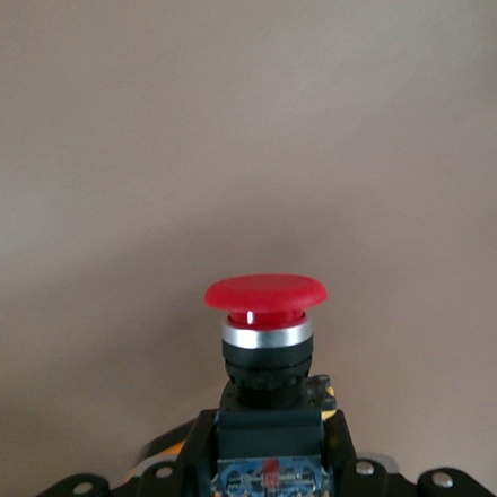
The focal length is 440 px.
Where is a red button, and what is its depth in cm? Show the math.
Position in the image: (261, 302)
Opposite edges: (207, 304), (325, 299)
Span in the image = √((325 − 207)² + (304 − 299)²) = 118 px
Actual span ≈ 3.6 cm
Distance = focal length × actual span ÷ span in the image = 440 × 3.6 ÷ 118 = 13.4 cm
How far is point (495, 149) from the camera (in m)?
0.34
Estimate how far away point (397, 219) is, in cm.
35.4
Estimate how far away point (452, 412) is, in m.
0.41
